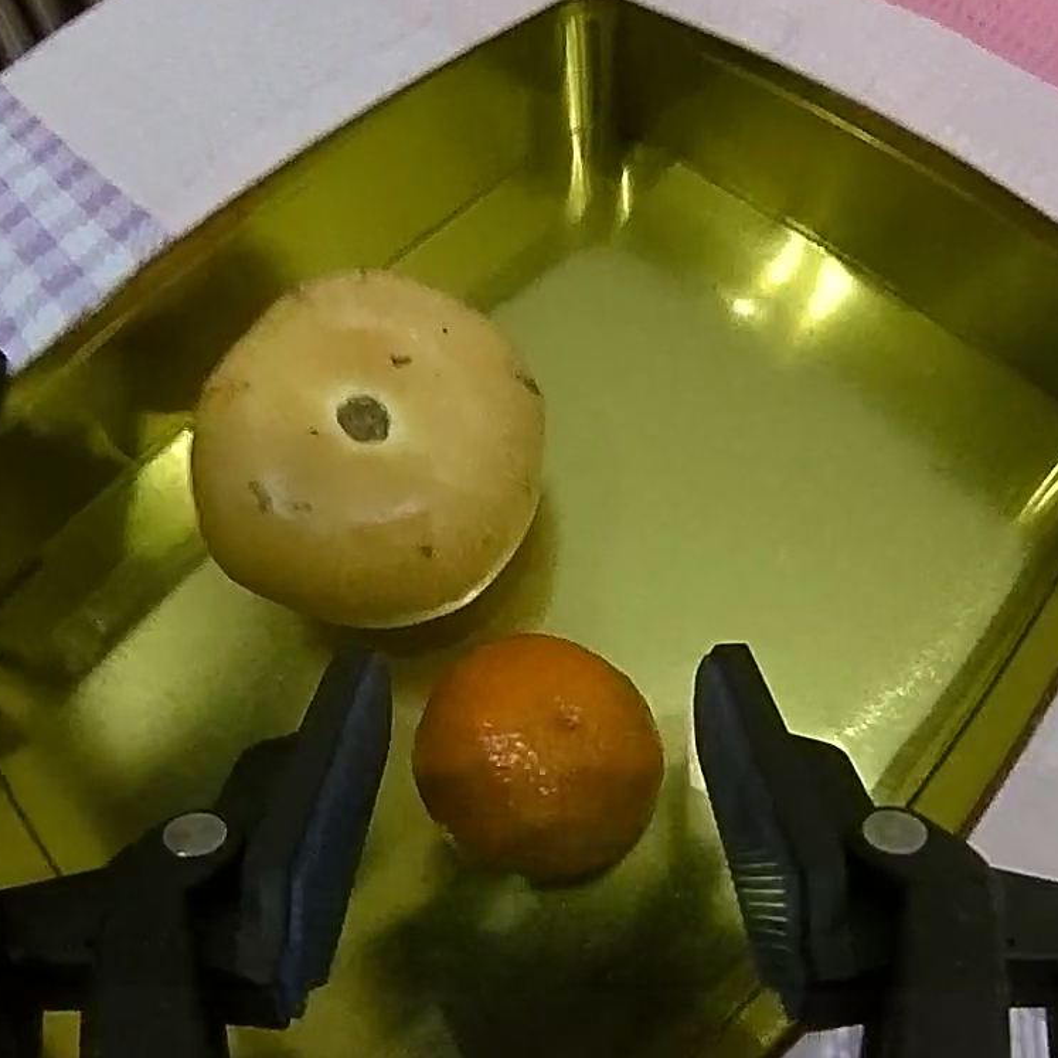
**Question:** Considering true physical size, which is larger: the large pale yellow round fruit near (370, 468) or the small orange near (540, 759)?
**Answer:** the large pale yellow round fruit

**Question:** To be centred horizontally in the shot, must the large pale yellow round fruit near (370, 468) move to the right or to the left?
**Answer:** right

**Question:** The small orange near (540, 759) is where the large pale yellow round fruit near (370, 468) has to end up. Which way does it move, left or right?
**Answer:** right

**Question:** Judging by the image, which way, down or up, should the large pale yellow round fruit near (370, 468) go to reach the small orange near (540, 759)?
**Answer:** down

